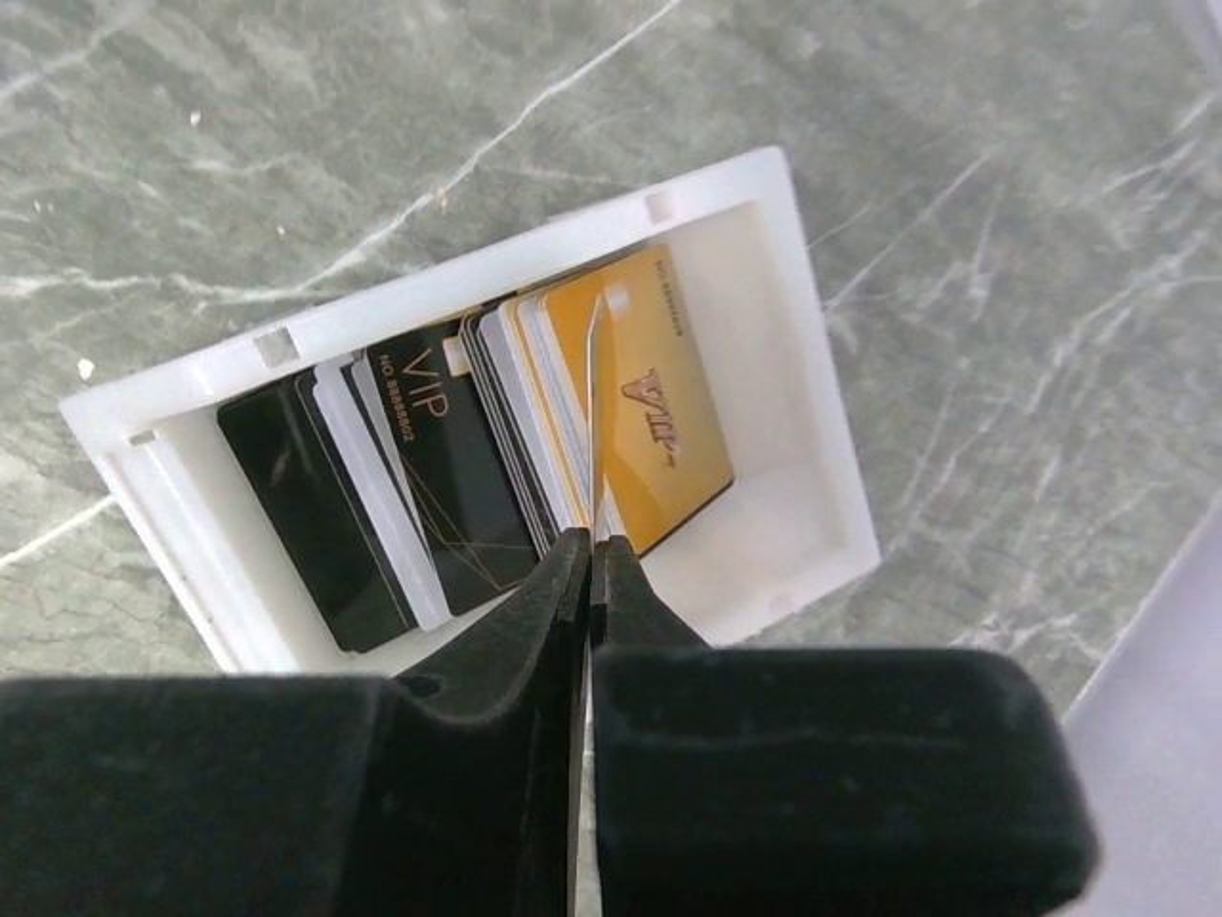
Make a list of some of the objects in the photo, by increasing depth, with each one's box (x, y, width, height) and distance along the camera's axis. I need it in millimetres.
black VIP card: [218, 373, 196, 278], 212 mm
white plastic tray: [61, 149, 817, 523], 220 mm
black VIP card: [460, 311, 98, 243], 229 mm
black VIP card: [367, 321, 171, 294], 230 mm
gold VIP card: [533, 245, 200, 309], 241 mm

